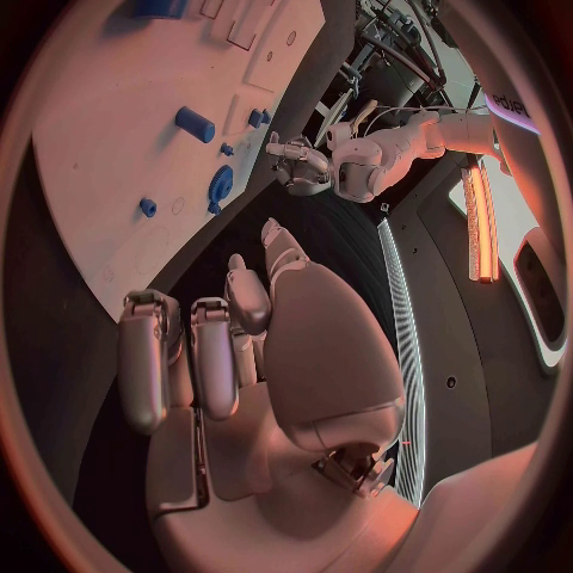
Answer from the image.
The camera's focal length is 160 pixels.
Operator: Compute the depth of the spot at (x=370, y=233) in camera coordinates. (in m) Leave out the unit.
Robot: 2.13
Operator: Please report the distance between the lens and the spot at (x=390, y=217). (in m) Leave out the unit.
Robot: 2.28
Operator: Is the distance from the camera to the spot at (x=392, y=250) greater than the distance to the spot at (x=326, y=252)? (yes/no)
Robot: yes
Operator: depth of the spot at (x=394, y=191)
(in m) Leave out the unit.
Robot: 2.17
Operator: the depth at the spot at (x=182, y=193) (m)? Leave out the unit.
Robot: 0.18
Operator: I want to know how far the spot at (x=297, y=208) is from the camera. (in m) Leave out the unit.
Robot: 1.30
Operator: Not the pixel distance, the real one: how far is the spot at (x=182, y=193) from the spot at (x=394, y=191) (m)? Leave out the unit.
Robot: 3.10
